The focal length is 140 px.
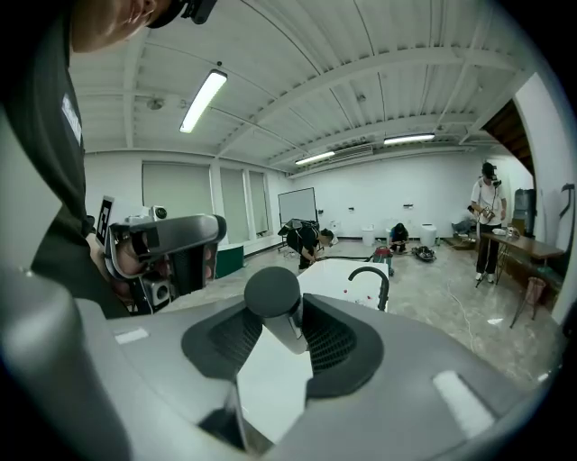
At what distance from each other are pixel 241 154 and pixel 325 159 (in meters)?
2.770

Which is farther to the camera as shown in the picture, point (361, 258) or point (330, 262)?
point (361, 258)

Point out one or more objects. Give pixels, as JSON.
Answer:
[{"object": "round-ended handle", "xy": [275, 302]}]

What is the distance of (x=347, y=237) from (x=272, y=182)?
3399mm

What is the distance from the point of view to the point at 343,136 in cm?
274.0

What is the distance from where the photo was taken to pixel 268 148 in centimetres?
341.8

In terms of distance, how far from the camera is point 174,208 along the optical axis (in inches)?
101.04

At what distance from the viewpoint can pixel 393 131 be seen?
2.389m

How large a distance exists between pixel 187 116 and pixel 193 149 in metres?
1.424

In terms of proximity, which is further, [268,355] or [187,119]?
[187,119]

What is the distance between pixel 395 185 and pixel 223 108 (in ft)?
15.720

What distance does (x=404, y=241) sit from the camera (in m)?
2.550

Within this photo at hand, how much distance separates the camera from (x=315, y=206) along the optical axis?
359.9 cm

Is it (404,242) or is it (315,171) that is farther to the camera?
(315,171)

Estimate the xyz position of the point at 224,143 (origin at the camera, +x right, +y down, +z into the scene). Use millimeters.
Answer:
(-1398, -1951, 2686)

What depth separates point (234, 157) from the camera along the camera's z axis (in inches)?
130.59

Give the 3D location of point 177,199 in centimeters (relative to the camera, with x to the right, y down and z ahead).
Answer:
(-248.3, -66.5, 260.4)

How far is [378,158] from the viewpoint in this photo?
3361 millimetres
